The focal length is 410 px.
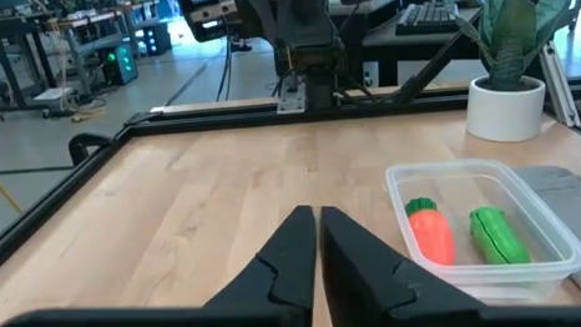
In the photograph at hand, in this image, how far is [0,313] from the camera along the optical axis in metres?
0.361

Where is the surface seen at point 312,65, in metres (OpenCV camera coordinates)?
(0.038, -0.170, 0.699)

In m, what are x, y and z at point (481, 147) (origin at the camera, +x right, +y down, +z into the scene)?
(0.269, -0.022, 0.570)

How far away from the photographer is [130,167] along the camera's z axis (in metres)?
0.631

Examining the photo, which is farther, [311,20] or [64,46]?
[64,46]

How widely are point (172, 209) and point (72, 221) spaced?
12.6 cm

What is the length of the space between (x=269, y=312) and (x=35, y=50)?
16.857 ft

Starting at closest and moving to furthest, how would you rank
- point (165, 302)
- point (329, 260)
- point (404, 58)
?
point (329, 260), point (165, 302), point (404, 58)

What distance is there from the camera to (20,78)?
4.443 metres

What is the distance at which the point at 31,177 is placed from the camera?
8.908 ft

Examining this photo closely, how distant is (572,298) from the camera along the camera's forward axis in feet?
1.035

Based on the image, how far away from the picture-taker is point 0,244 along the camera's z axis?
439 millimetres

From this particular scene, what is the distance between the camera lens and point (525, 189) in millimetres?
365

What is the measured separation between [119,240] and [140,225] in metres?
0.033

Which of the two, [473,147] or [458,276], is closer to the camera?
[458,276]

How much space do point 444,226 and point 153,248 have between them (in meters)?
0.294

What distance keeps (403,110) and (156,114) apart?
47.3 centimetres

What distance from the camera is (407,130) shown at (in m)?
0.653

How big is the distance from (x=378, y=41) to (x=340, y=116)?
412 millimetres

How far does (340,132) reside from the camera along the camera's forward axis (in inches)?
26.37

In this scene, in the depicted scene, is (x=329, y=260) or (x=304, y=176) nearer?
(x=329, y=260)

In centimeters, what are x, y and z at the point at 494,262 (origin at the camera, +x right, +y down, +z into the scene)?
(16.8, 8.1, 33.5)

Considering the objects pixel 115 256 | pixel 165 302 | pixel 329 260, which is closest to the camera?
pixel 329 260
